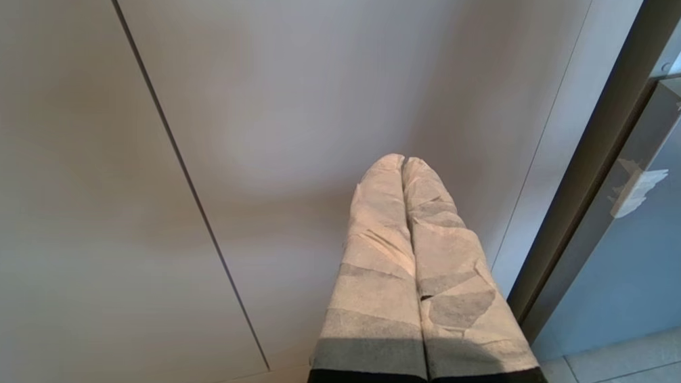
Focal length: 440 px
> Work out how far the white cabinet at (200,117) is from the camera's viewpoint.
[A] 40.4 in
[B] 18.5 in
[B] 18.5 in
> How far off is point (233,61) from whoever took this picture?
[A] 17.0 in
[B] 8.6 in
[A] 17.0 in
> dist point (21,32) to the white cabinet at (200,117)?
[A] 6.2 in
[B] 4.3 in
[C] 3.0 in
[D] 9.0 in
[A] 6.2 in
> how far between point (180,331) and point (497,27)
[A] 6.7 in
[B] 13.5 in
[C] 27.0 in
[C] 27.0 in
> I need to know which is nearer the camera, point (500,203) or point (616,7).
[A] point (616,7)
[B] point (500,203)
[A] point (616,7)
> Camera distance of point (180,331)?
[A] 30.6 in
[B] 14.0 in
[A] 30.6 in
